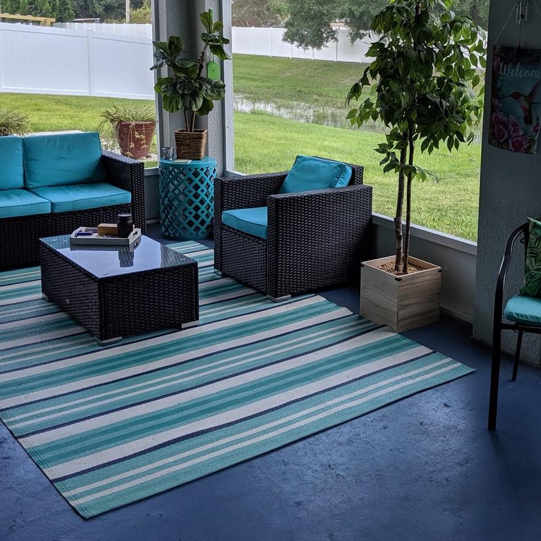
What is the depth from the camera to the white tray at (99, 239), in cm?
442.4
